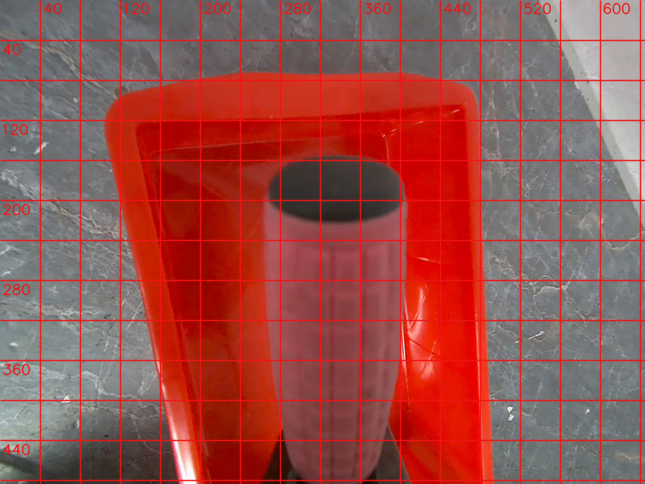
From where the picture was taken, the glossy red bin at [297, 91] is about 0.109 metres away.
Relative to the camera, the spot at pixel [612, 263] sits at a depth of 0.303 metres.
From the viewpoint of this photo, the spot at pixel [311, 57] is 0.173 metres away.
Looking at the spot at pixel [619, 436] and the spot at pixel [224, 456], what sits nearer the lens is the spot at pixel [224, 456].
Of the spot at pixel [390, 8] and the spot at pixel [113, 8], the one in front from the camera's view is the spot at pixel [113, 8].
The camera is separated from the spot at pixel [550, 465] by 0.296 metres.
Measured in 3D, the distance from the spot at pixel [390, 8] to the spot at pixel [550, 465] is 0.355 metres.
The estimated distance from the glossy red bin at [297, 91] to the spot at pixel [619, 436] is 0.444 metres.
